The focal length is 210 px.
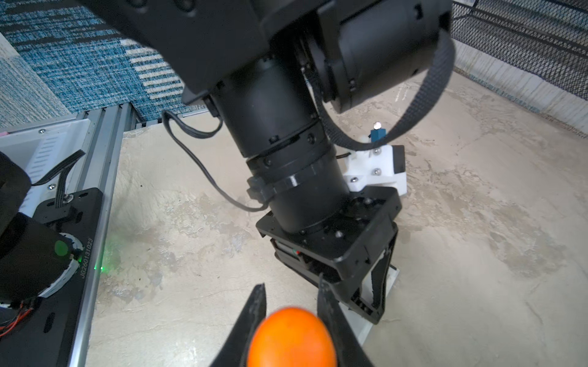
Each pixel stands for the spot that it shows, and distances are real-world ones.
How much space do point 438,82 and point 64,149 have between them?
1.645 ft

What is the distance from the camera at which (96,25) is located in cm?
33.2

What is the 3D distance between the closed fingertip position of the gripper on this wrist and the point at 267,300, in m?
0.12

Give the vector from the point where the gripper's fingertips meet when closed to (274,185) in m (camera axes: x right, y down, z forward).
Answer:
(-0.009, -0.048, 0.028)

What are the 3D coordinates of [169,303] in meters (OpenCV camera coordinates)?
(-0.119, 0.113, 0.203)

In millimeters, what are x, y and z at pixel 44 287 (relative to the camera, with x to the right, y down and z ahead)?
(-229, 93, 193)

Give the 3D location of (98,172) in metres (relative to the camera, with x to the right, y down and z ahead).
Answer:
(-0.288, -0.012, 0.310)

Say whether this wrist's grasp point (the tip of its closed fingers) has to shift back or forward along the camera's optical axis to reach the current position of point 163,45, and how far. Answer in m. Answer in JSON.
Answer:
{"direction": "back", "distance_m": 0.026}

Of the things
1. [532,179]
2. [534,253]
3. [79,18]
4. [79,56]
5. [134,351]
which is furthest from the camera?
[79,56]

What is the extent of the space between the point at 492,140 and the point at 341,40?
38.3 centimetres

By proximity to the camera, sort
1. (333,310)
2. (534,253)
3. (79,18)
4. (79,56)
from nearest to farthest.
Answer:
(333,310)
(534,253)
(79,18)
(79,56)

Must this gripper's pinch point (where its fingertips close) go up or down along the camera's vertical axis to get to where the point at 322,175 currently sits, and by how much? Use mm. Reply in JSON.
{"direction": "up", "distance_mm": 53}

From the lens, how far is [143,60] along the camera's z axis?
385mm

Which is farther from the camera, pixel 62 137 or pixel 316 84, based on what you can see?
pixel 62 137

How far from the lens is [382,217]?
0.12 metres

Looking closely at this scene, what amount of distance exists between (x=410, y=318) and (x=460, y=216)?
14.0cm

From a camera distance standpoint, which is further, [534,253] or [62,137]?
[62,137]

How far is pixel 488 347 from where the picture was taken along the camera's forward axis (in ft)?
0.58

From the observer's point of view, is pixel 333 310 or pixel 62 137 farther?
pixel 62 137

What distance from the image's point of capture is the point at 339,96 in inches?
4.53

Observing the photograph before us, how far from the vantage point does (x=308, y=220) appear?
12.9cm

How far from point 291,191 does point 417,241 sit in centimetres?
19.1

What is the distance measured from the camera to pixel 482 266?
0.22 m

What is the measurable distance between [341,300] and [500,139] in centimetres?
39.9

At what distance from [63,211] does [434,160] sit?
19.56 inches

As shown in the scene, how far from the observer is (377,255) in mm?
118

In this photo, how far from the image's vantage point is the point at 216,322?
0.632 feet
